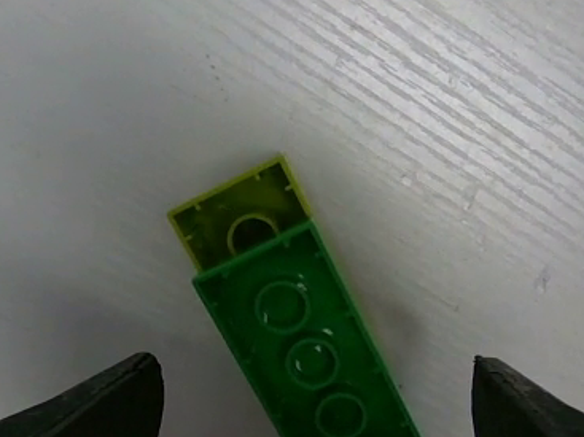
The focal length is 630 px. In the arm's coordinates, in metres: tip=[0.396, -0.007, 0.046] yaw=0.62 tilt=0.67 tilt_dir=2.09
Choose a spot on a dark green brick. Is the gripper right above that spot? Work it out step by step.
Dark green brick: at (306, 361)
Spot straight below the gripper: (313, 366)
Gap right in the image ≈ -0.002 m
Gap up in the image ≈ 0.001 m
Image right, in the arm's axes = (cos(yaw), sin(yaw)) = (cos(0.62), sin(0.62)) = (0.814, 0.581)
Image up, in the arm's axes = (-sin(yaw), cos(yaw)) = (-0.581, 0.814)
Move = gap right * image right + gap up * image up = -0.002 * (0.814, 0.581) + 0.001 * (-0.581, 0.814) = (-0.002, 0.000) m
Target = tip + move = (0.396, -0.007) + (-0.002, 0.000) = (0.394, -0.007) m
Distance to move = sqrt((-0.002)^2 + 0.000^2) = 0.002 m
Lined up (within 0.02 m)? 0.002 < 0.02, so yes
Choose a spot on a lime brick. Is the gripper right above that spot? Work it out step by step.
Lime brick: at (239, 216)
Spot straight below the gripper: (313, 366)
Gap right in the image ≈ -0.018 m
Gap up in the image ≈ 0.035 m
Image right, in the arm's axes = (cos(yaw), sin(yaw)) = (cos(0.62), sin(0.62)) = (0.814, 0.581)
Image up, in the arm's axes = (-sin(yaw), cos(yaw)) = (-0.581, 0.814)
Move = gap right * image right + gap up * image up = -0.018 * (0.814, 0.581) + 0.035 * (-0.581, 0.814) = (-0.035, 0.018) m
Target = tip + move = (0.396, -0.007) + (-0.035, 0.018) = (0.361, 0.011) m
Distance to move = sqrt((-0.035)^2 + 0.018^2) = 0.039 m
Lined up (within 0.02 m)? 0.039 >= 0.02, so no
